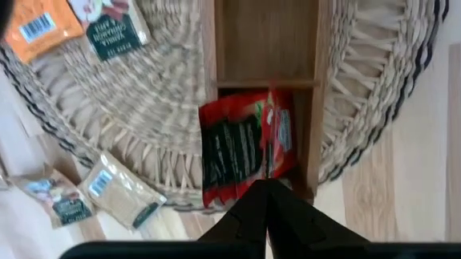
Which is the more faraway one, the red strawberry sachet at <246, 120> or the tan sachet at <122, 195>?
The tan sachet
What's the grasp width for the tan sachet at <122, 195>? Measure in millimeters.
73mm
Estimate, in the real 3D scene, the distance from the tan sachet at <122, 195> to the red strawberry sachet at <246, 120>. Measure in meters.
0.171m
